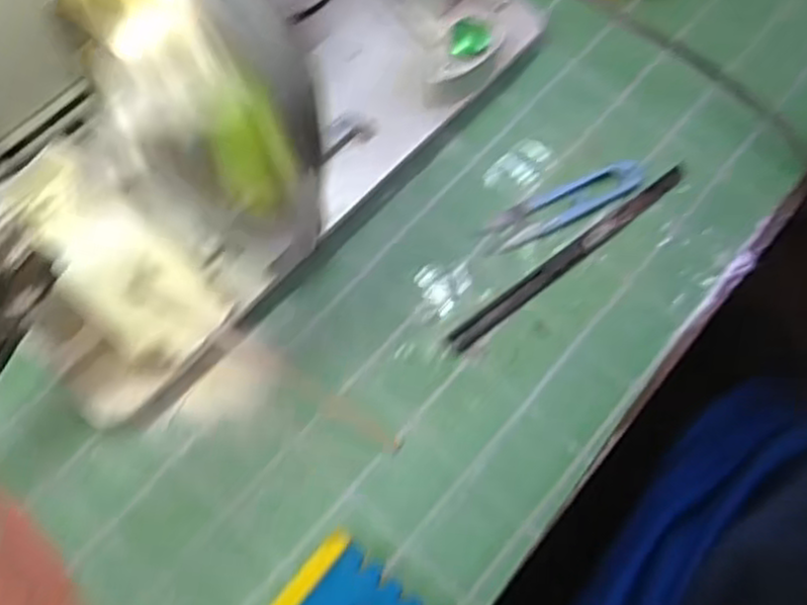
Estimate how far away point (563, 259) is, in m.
0.44
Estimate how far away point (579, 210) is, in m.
0.45
